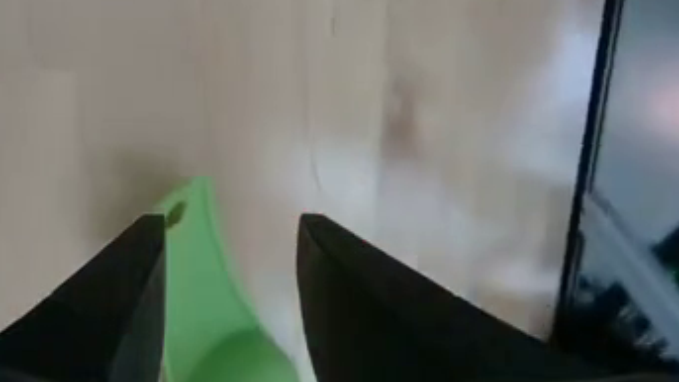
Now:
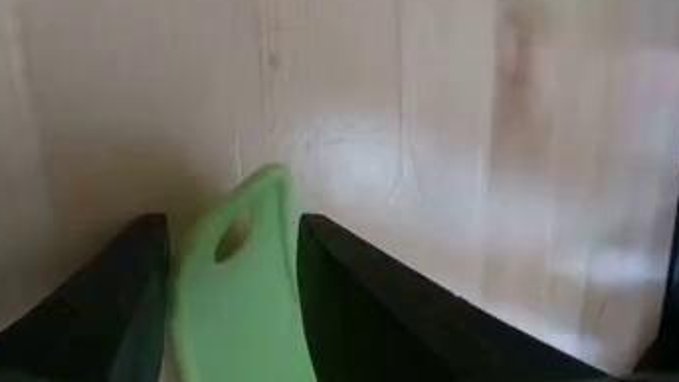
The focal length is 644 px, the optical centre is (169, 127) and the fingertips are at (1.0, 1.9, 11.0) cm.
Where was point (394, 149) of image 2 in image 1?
[299, 164]
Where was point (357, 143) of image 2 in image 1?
[270, 158]
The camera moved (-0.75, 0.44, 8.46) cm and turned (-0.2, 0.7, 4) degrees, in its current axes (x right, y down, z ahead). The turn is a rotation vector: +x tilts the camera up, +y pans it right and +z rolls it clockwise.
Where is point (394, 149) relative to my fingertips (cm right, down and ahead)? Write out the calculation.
In image 1: (299, 164)
Lens distortion: small
Without the rotation = (299, 164) rotated by (0.2, -0.7, -4) degrees = (293, 153)
Disparity in x = 293 - 394 = -101 px
Pixels from centre = 293 - 169 = 124 px
Depth = (focal length * move right - pixels from centre * move ahead) / disparity = (644 * (-0.75) - 124 * 8.46) / (-101) = (-483 - 1049.04) / (-101) = -1532.04 / (-101) = 15.2 cm
Right of the camera = (x - centre x) * depth / focal length = (394 - 169) * 15.2 / 644 = 5.3 cm
Down from the camera = (y - centre y) * depth / focal length = (149 - 127) * 15.2 / 644 = 0.5 cm
Offset = (right, down, depth) - fingertips = (5.3, 0.5, 15.2) - (1.0, 1.9, 11.0) = (4.3, -1.4, 4.2) cm
Is that point where the fingertips would close? no
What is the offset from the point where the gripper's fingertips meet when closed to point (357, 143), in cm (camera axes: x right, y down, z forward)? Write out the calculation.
In image 1: (270, 158)
Lens distortion: small
Without the rotation = (270, 158) rotated by (0.2, -0.7, -4) degrees = (264, 149)
Disparity in x = 264 - 357 = -93 px
Pixels from centre = 264 - 169 = 95 px
Depth = (focal length * move right - pixels from centre * move ahead) / disparity = (644 * (-0.75) - 95 * 8.46) / (-93) = (-483 - 803.7) / (-93) = -1286.7 / (-93) = 13.8 cm
Right of the camera = (x - centre x) * depth / focal length = (357 - 169) * 13.8 / 644 = 4.0 cm
Down from the camera = (y - centre y) * depth / focal length = (143 - 127) * 13.8 / 644 = 0.3 cm
Offset = (right, down, depth) - fingertips = (4.0, 0.3, 13.8) - (1.0, 1.9, 11.0) = (3.0, -1.6, 2.8) cm
Is that point where the fingertips would close? no
